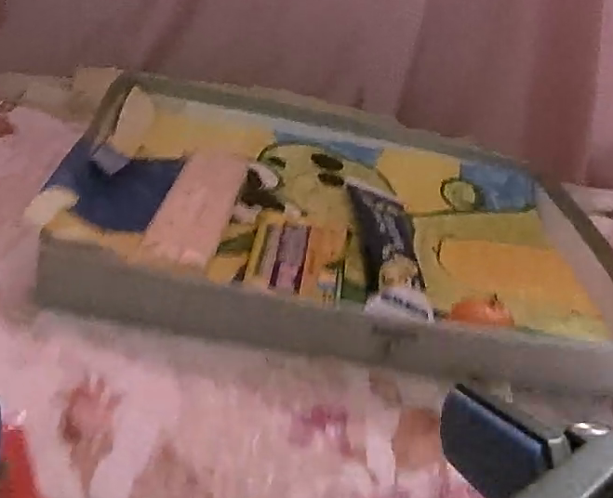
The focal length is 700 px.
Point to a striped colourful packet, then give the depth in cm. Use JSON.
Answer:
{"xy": [292, 261], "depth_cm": 37.2}

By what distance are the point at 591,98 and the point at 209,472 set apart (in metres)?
0.459

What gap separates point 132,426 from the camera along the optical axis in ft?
0.879

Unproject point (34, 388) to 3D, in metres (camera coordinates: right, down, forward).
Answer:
(-0.110, 0.058, 0.263)

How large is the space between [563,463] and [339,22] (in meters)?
0.570

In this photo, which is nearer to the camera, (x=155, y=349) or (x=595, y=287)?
(x=155, y=349)

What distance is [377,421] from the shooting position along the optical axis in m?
0.315

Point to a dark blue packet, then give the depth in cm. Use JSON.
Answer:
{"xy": [390, 247], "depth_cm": 40.7}

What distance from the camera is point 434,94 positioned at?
671 mm

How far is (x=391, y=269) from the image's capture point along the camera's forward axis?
381 millimetres

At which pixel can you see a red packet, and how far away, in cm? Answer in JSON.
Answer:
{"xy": [22, 493], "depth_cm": 23.7}

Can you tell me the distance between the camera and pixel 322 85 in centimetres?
64.6

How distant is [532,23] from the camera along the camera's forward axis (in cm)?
63.3

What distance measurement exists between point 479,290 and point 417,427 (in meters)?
0.132

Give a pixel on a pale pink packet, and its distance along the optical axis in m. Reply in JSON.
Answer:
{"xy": [194, 215], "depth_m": 0.354}

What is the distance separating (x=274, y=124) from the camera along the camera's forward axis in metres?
0.528

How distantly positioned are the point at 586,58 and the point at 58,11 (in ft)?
1.540

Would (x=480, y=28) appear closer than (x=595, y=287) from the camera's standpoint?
No

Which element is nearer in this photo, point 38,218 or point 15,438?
point 15,438

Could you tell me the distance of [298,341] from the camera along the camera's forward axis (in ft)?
1.056

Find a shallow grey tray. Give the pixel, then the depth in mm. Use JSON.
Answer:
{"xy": [311, 335], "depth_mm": 320}

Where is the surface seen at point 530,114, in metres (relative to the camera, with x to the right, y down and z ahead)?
(0.230, -0.133, 0.667)
